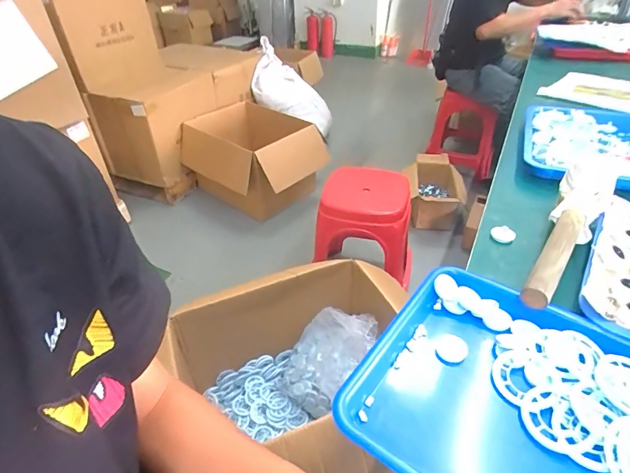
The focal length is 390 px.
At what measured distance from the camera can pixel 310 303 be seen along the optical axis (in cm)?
104.0

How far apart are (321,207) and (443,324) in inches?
31.93

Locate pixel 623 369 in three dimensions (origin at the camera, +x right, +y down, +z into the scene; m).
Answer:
(0.293, 0.127, 0.366)

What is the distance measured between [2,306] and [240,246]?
1804 mm

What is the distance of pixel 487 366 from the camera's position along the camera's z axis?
39.1 cm

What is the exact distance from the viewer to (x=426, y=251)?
5.864 feet

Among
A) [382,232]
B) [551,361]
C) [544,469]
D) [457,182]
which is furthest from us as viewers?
[457,182]

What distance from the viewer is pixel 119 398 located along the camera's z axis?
0.951 ft

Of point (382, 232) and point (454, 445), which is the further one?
point (382, 232)

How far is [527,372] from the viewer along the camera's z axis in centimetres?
38.2

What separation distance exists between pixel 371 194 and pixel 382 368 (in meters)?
0.905

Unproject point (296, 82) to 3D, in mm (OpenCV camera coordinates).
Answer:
(-112, -950, 2370)

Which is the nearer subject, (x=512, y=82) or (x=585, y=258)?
(x=585, y=258)

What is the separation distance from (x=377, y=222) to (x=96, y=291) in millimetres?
935

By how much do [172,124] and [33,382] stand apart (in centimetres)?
192.6

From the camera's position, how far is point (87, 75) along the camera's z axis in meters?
1.752

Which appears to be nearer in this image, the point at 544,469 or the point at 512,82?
the point at 544,469

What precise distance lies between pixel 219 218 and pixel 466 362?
174.3 cm

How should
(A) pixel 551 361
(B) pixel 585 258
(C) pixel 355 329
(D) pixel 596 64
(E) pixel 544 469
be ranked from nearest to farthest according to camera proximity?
(E) pixel 544 469, (A) pixel 551 361, (B) pixel 585 258, (C) pixel 355 329, (D) pixel 596 64

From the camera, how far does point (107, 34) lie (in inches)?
73.91

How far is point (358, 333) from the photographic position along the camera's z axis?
783mm

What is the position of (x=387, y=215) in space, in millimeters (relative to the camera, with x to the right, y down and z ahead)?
(213, -61, 1129)

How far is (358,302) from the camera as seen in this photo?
0.973 m
